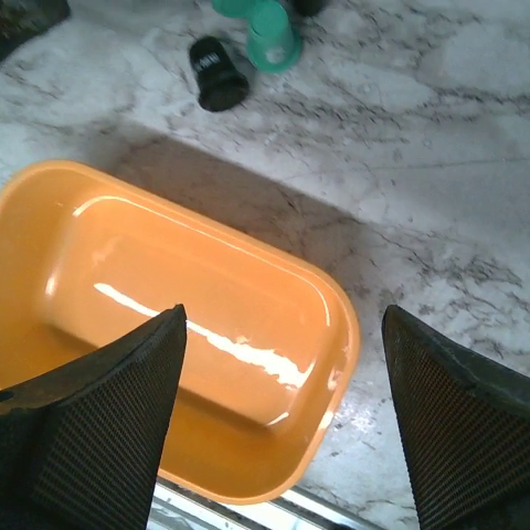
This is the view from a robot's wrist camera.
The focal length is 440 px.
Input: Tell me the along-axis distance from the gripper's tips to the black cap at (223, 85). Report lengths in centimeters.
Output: roughly 18.7 cm
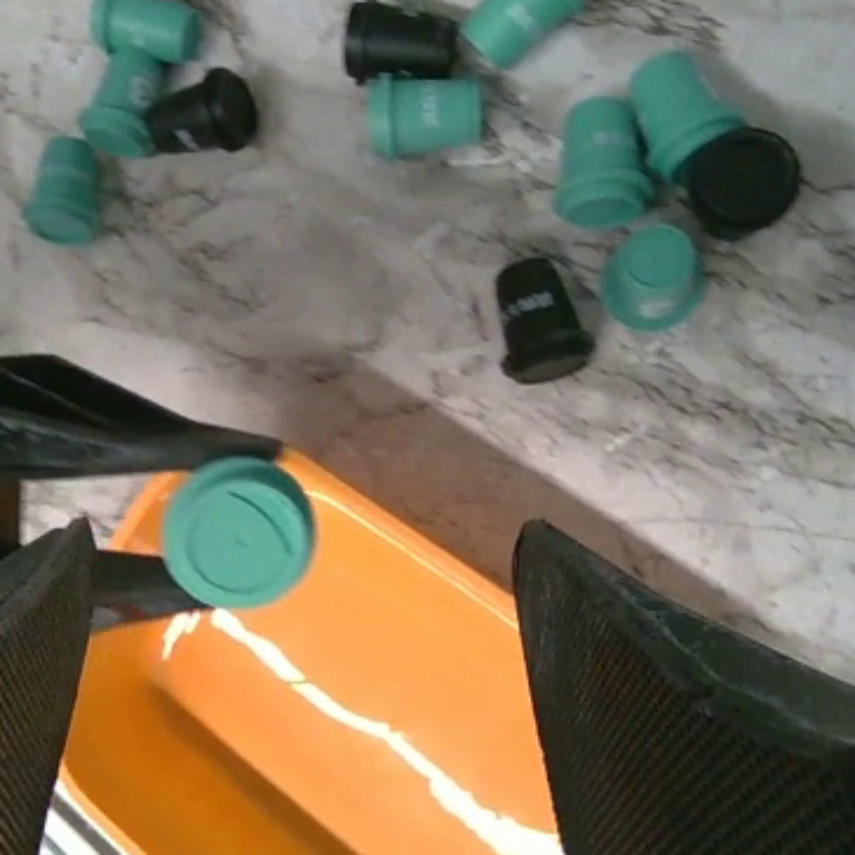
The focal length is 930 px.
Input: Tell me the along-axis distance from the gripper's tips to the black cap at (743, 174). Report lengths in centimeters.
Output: roughly 18.6 cm
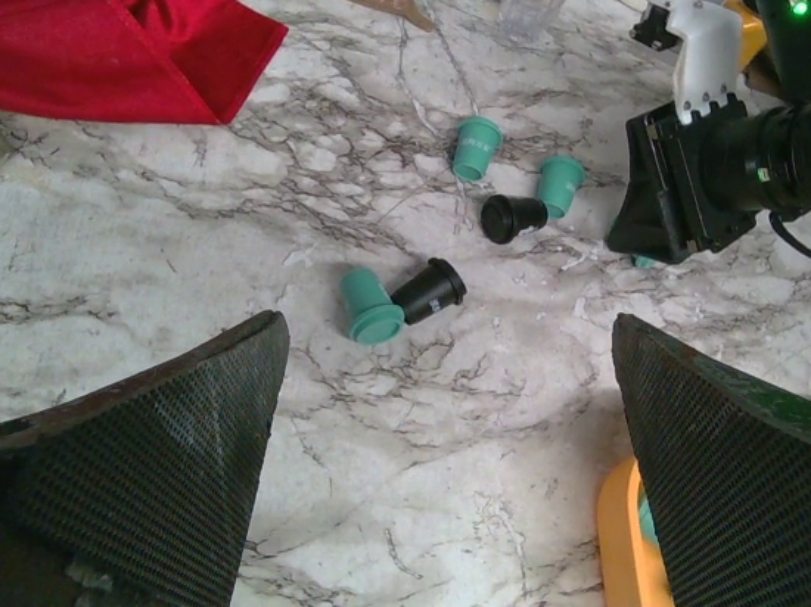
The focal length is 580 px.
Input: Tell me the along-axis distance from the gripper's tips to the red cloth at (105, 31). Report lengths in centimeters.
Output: roughly 27.0 cm
